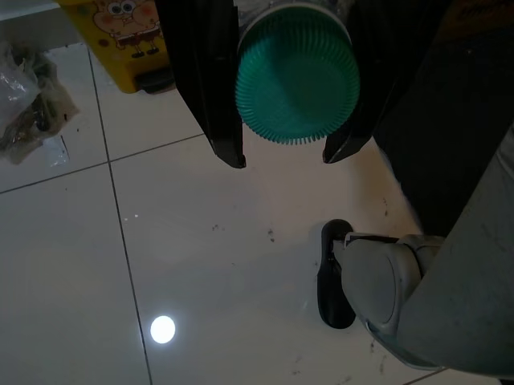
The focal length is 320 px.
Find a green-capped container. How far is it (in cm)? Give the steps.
Pixel: (298, 76)
Endpoints: (237, 72), (359, 72)
Size in pixels = 359 − 237 = 122 px
True size ≈ 2.6 cm
Depth = focal length × true size / size in pixels = 320 × 2.6 / 122 = 6.8 cm
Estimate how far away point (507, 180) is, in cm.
15.0
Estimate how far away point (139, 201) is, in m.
0.637
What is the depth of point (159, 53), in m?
0.621
